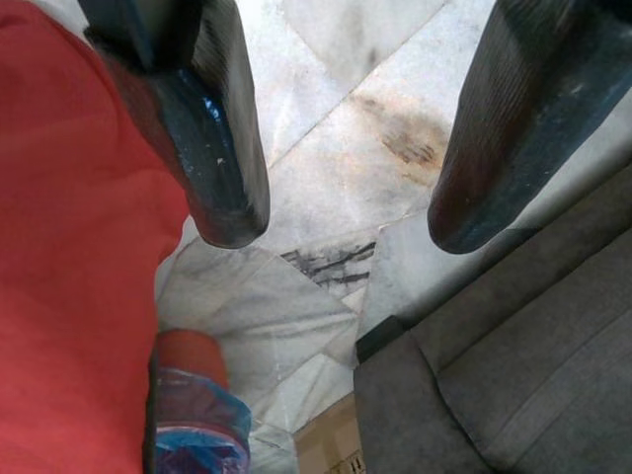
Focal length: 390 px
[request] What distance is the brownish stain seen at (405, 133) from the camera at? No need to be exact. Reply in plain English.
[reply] The brownish stain seen at (405, 133) sits about 71 centimetres away.
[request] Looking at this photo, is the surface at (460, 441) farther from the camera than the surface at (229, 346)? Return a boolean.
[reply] False
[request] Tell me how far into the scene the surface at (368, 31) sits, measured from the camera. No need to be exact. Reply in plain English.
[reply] The surface at (368, 31) sits about 61 centimetres away.
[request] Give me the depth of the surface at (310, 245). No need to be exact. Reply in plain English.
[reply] About 80 centimetres from the camera.
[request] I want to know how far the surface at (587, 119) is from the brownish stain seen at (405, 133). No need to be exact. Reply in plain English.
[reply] I get 69 centimetres.
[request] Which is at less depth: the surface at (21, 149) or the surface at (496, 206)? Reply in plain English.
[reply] The surface at (496, 206), it seems.
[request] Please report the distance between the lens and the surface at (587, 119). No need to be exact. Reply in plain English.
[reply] 6 centimetres, roughly.
